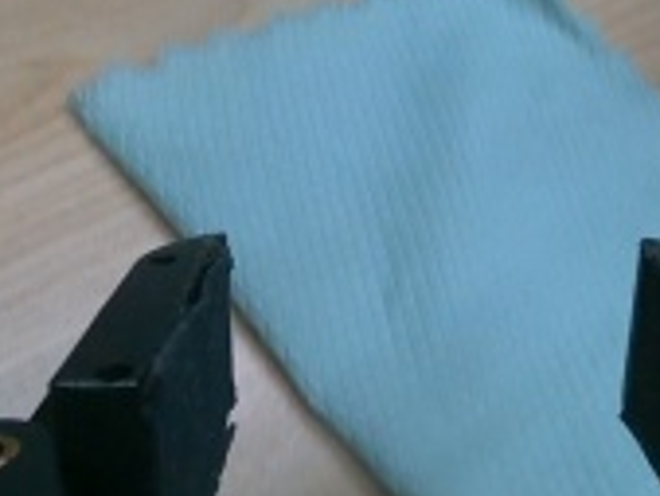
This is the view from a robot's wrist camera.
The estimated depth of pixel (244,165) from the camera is 175 mm.
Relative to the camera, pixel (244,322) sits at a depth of 155 mm.
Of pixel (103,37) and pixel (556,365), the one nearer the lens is pixel (556,365).
